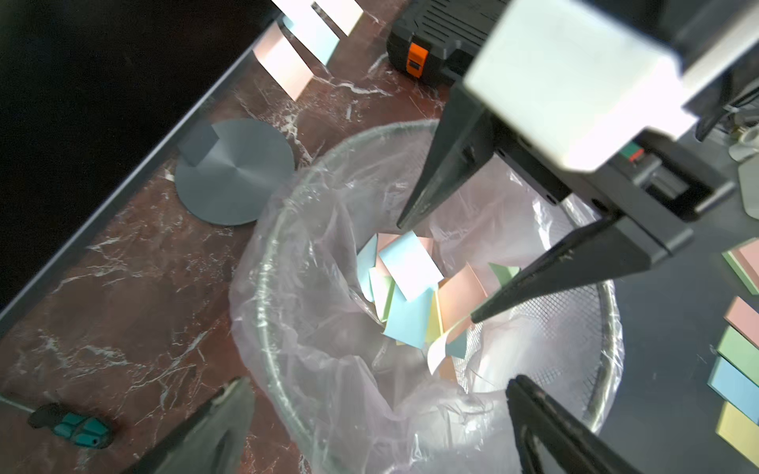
Q1. The pink sticky note at 386,239: still ahead of the fingertips after they advance 13 cm in the direction they face?
A1. Yes

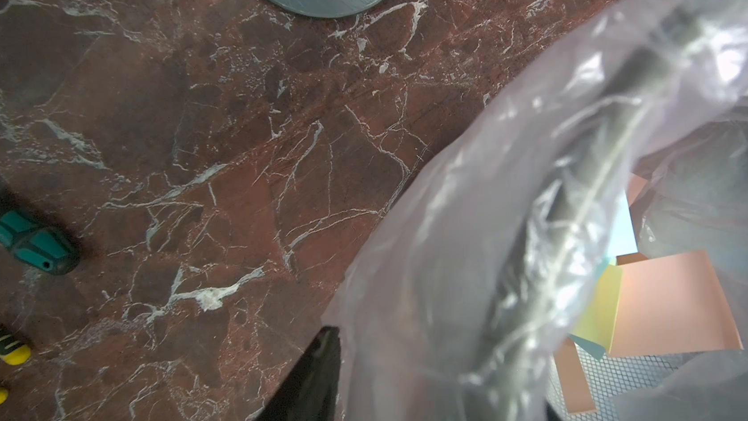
Q2. The teal-handled screwdriver at 54,257: still ahead of the fingertips after they advance 33 cm in the direction they face?
A2. No

